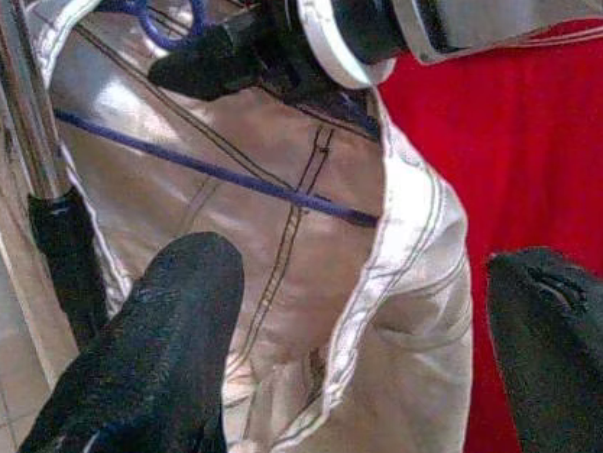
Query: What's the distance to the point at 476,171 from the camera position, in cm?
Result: 46.7 cm
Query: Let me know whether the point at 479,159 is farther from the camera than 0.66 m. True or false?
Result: false
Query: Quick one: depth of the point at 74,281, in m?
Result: 0.356 m
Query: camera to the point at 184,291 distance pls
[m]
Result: 0.080 m
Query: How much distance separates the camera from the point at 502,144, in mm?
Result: 456 mm
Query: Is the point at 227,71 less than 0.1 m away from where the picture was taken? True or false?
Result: false
